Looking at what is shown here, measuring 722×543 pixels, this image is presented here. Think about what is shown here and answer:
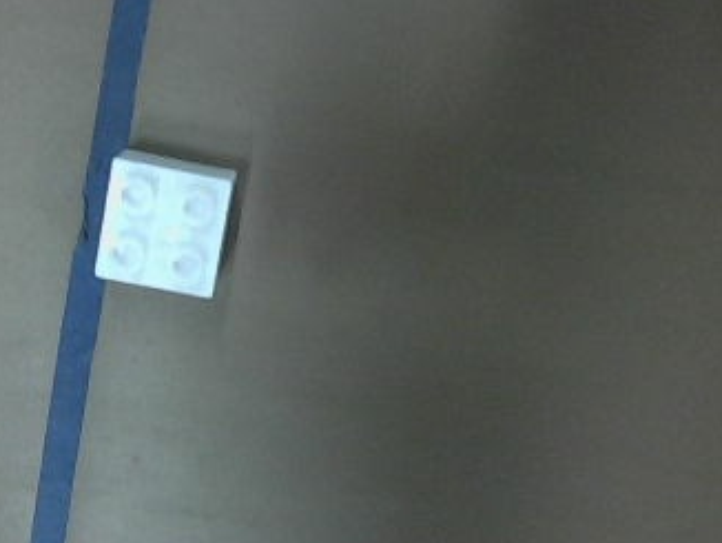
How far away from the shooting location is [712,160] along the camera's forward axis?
0.285 meters

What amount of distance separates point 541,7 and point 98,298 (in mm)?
146

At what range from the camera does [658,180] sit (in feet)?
0.939

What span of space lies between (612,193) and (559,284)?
2.9cm

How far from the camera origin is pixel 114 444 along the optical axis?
11.71 inches

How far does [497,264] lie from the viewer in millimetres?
290

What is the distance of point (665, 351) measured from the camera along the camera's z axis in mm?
297

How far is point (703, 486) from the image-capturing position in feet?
1.005

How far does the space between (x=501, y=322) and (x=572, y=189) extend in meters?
0.042

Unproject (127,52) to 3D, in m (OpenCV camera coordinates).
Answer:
(-0.063, -0.059, 0.273)

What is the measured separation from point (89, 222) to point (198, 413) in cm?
6.3

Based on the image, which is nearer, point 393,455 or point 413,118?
point 413,118

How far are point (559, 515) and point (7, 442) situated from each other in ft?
0.531

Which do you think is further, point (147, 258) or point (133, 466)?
point (133, 466)

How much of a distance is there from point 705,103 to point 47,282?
189 millimetres

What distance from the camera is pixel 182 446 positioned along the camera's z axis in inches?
11.75

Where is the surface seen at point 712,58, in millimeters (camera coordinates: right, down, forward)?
(95, -58, 280)

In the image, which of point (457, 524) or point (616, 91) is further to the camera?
point (457, 524)

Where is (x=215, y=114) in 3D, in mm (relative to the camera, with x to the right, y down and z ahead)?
(-40, -43, 277)

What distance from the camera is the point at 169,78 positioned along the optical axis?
10.82 inches

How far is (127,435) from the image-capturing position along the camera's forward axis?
0.297 meters
